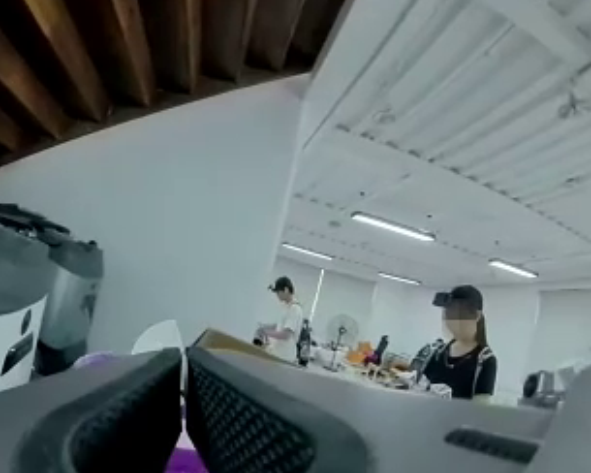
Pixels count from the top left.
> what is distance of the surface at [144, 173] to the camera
I'd say 4.5ft.
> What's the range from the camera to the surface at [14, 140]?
Approximately 3.5ft.
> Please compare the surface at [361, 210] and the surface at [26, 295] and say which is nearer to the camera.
The surface at [26, 295] is in front.
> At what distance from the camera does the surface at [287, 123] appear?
Looks like 5.7ft.
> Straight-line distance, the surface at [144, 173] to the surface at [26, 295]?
That's roughly 3.8ft.
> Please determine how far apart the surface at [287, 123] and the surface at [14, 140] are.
Roughly 5.4ft in a straight line.
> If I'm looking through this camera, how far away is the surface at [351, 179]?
Maybe 10.7ft.
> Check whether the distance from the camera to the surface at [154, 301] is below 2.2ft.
No
